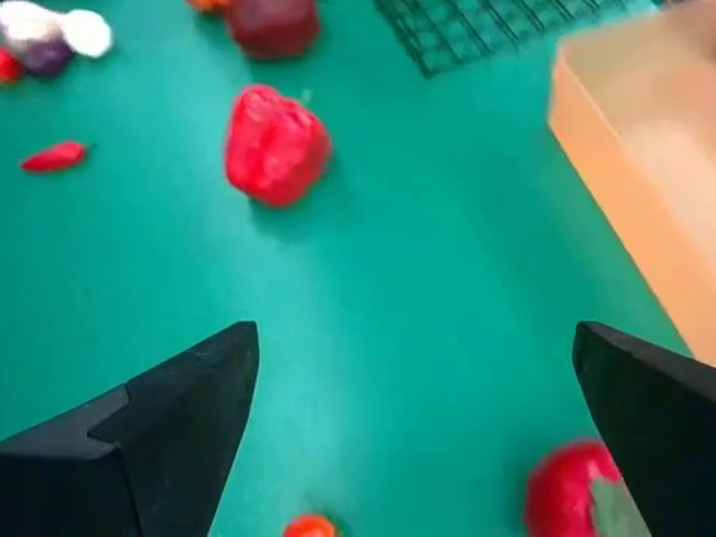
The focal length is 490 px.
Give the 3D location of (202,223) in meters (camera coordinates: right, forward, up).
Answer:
(-0.116, 0.370, 0.034)

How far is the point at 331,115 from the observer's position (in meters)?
0.400

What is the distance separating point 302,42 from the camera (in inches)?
16.13

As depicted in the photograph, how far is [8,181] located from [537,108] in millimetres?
433

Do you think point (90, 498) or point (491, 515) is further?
point (491, 515)

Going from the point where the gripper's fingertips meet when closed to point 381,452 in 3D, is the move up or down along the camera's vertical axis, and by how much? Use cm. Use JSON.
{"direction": "down", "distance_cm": 9.4}

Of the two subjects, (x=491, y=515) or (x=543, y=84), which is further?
(x=543, y=84)

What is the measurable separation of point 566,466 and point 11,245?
0.410 meters

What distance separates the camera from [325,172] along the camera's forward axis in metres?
0.378

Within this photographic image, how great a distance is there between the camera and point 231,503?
0.955 feet

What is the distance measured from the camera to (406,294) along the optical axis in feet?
1.089

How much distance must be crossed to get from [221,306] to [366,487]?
15.3cm

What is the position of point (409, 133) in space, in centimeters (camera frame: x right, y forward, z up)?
(4.2, 38.5, 10.8)

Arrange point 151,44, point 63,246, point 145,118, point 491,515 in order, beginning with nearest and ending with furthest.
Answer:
1. point 491,515
2. point 63,246
3. point 145,118
4. point 151,44

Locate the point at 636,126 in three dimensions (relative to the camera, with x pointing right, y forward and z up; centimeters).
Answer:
(21.9, 36.8, 11.2)

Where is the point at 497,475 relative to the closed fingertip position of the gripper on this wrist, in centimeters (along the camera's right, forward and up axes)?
(6.6, 17.3, -10.4)

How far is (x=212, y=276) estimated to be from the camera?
0.352m

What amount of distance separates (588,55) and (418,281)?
0.671 feet

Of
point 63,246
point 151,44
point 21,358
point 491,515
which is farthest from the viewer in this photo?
point 151,44

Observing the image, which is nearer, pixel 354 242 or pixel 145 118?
pixel 354 242

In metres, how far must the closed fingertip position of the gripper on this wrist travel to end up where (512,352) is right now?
0.221

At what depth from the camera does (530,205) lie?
0.350 metres

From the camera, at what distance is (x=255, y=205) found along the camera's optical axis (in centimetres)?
37.2

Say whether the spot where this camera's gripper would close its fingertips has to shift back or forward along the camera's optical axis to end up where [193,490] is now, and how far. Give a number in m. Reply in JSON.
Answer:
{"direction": "back", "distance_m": 0.030}

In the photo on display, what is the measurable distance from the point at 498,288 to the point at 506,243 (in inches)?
1.37

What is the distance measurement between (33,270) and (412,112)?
0.313 meters

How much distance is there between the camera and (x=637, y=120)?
14.58 inches
